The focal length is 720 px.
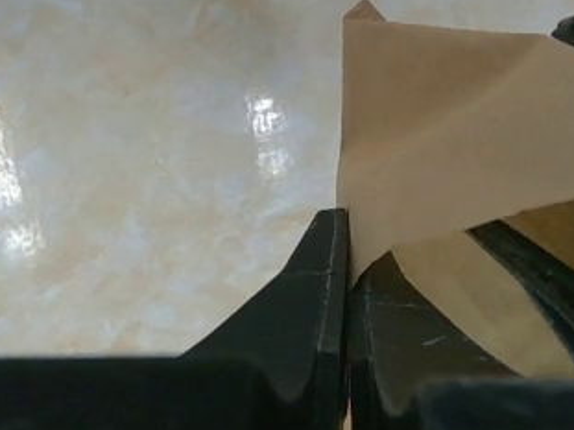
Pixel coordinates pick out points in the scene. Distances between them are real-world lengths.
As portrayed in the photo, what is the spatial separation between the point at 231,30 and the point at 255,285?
0.407 ft

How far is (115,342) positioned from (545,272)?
228 mm

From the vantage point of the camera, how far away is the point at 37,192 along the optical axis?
29.1 cm

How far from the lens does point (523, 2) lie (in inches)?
13.84

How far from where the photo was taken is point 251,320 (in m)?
0.093

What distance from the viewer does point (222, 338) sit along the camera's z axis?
87 millimetres

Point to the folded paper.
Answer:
(499,115)

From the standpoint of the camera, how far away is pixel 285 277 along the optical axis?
108mm

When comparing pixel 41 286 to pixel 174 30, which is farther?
pixel 41 286

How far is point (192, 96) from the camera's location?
30.1 cm

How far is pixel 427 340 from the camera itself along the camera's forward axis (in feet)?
0.276

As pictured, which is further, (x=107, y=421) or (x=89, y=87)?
(x=89, y=87)

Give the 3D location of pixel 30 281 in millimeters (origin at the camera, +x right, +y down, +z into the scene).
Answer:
(-104, 26, 305)

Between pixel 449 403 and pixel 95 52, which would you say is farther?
pixel 95 52

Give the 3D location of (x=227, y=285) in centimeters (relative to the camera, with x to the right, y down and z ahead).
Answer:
(-2.7, 3.2, 34.6)

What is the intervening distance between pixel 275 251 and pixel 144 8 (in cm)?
13.1

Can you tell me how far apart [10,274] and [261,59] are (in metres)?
0.134

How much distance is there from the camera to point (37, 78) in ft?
0.895
